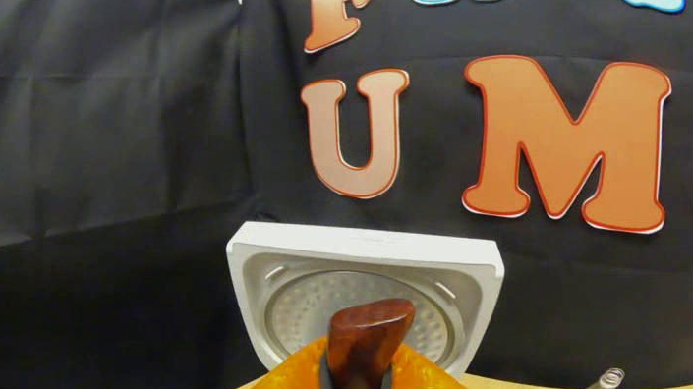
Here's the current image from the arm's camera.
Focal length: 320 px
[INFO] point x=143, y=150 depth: 0.641 m.
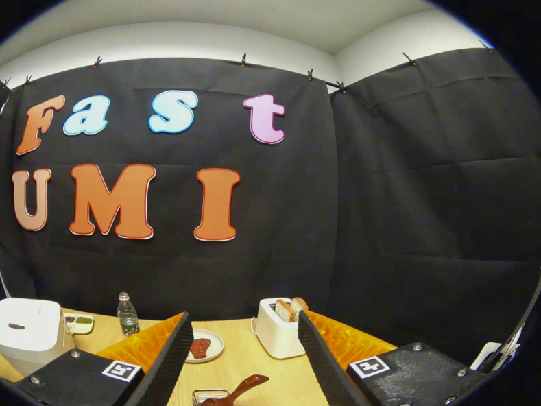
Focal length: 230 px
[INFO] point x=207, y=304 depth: 0.770 m.
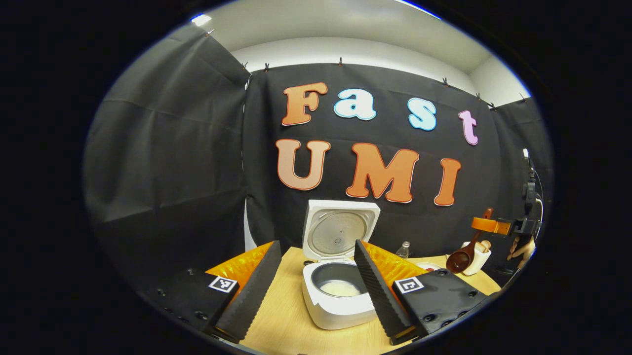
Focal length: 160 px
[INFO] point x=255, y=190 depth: 0.950 m.
